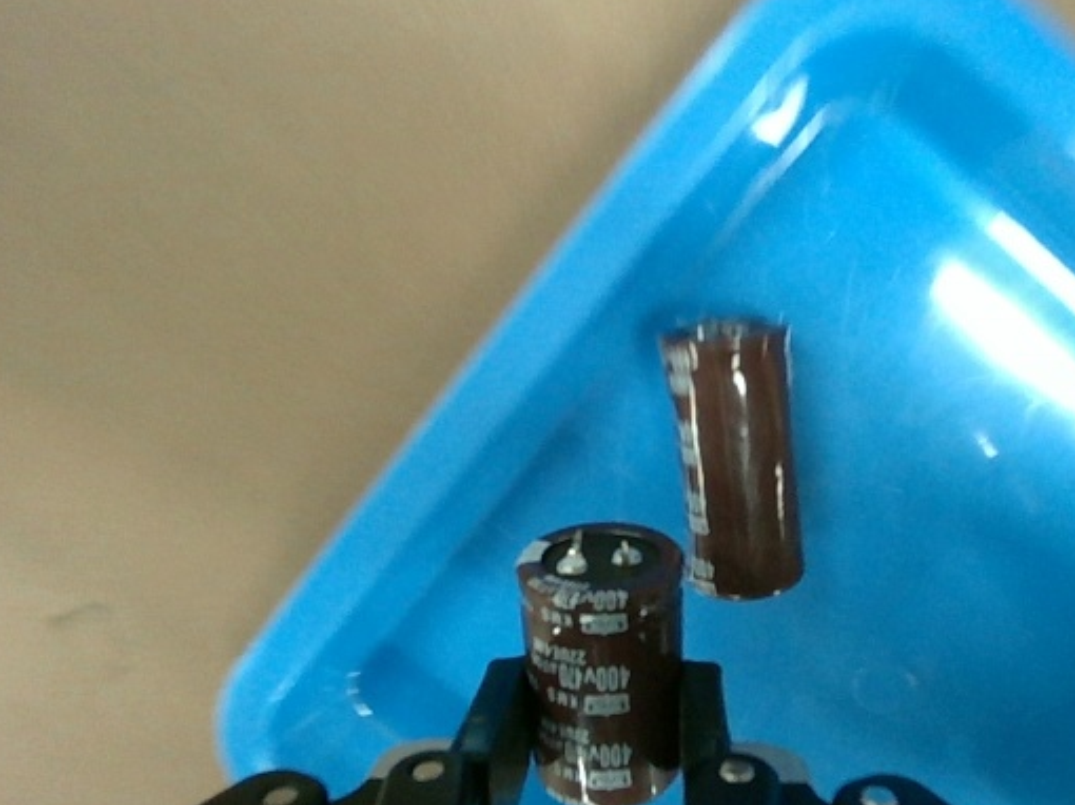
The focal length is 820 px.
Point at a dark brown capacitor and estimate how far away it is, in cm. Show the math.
Pixel: (599, 650)
Opposite edges: (528, 668), (681, 668)
Size in the image = 681 − 528 = 153 px
Physical size ≈ 2.7 cm
Distance from the camera = focal length × physical size ÷ size in the image = 820 × 2.7 ÷ 153 = 14.5 cm
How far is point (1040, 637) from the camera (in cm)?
21.5
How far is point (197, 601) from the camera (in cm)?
23.8
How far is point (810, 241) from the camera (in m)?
0.19
